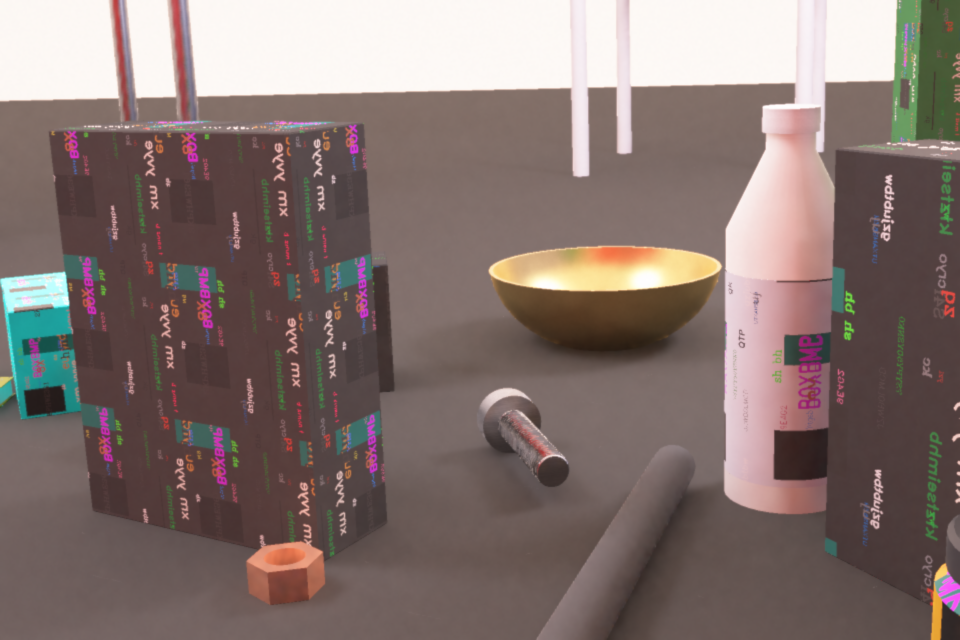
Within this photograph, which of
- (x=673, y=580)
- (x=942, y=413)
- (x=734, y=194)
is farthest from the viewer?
(x=734, y=194)

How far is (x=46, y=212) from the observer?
6.577 feet

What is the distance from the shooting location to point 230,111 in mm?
4481

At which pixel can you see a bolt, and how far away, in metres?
(517, 431), 0.753 metres

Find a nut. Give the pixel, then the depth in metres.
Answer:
(285, 573), 0.593 metres

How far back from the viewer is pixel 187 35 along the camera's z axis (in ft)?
5.34

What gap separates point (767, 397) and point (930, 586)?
0.14 metres

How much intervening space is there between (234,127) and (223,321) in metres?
0.10

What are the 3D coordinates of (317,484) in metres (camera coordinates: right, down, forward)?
(-0.082, 0.083, 0.631)

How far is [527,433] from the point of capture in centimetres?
74.4

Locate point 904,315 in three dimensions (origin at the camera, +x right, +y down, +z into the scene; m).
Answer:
(0.189, -0.002, 0.558)

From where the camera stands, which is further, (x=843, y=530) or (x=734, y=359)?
(x=734, y=359)

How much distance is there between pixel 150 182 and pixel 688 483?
334 mm

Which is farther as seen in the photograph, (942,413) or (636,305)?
(636,305)

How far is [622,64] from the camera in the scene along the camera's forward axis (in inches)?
98.96

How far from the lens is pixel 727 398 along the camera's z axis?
0.70 m

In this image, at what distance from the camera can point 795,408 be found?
66.6 centimetres

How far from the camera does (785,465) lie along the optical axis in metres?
0.67

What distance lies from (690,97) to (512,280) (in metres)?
3.30
